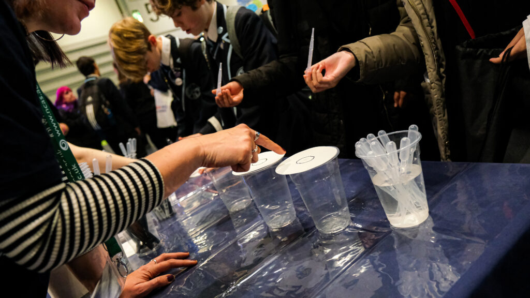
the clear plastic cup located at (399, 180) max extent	4.5 inches
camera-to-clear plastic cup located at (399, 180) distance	20.1 inches
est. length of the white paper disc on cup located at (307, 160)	3.5 inches
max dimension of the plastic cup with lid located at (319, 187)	4.6 inches
